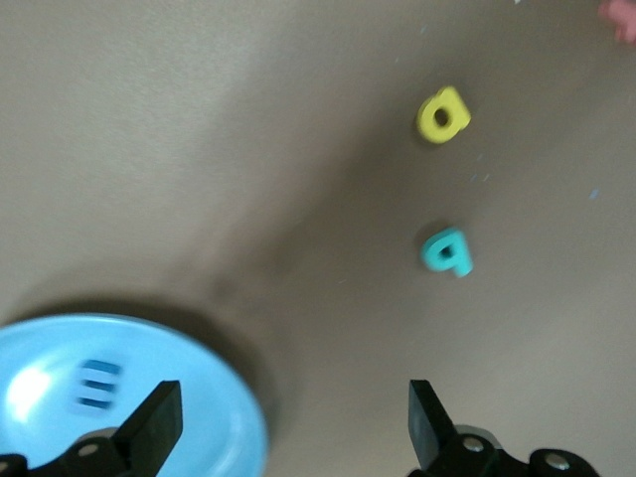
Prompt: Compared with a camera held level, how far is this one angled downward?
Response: 70 degrees

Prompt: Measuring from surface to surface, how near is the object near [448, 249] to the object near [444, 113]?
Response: 5.3 cm

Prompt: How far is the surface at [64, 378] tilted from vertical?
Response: 88 degrees

